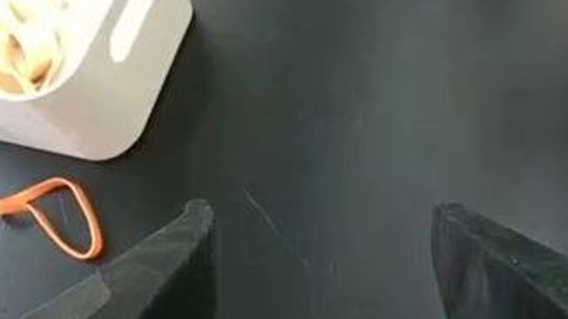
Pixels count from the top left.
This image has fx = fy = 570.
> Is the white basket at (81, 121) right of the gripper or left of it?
left
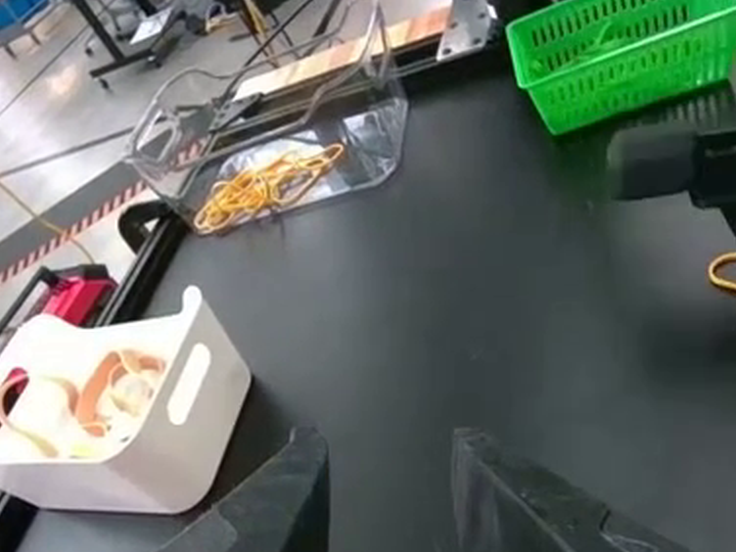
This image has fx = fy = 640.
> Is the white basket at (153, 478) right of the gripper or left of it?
left
